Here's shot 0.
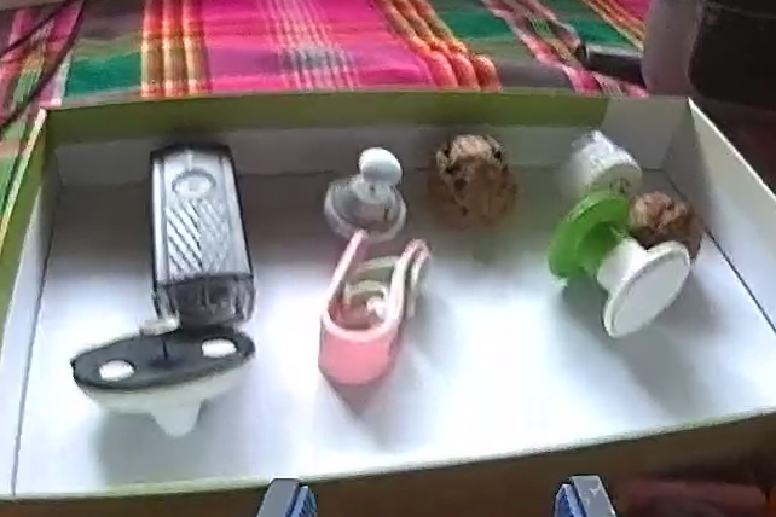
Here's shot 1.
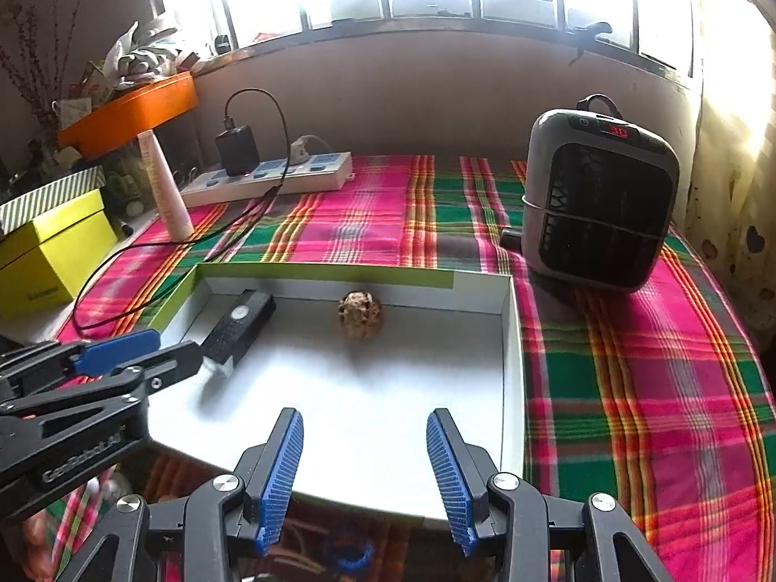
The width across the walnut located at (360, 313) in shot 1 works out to 3cm.
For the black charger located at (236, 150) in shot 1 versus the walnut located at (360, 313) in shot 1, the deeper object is the black charger.
